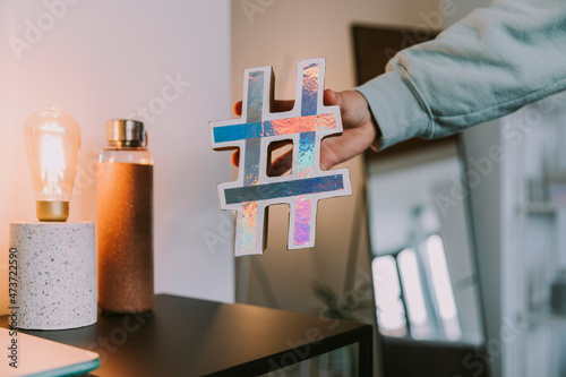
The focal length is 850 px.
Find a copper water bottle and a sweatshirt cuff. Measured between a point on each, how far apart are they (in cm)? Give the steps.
Copper water bottle: at (126, 221), depth ≈ 105.7 cm
Sweatshirt cuff: at (396, 108), depth ≈ 109.1 cm
Difference in the image plane ≈ 37.1 cm
Depth difference = 109.1 - 105.7 = 3.4 cm
Straight-line distance = √(difference in the image plane² + depth difference²) = √(37.1² + 3.4²) = 37.3 cm
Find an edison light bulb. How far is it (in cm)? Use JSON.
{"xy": [52, 161], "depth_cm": 102.0}
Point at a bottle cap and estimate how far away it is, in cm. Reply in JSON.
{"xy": [126, 133], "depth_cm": 105.4}
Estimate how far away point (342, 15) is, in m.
2.56
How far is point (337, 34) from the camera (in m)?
2.55
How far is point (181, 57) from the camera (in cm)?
128.0
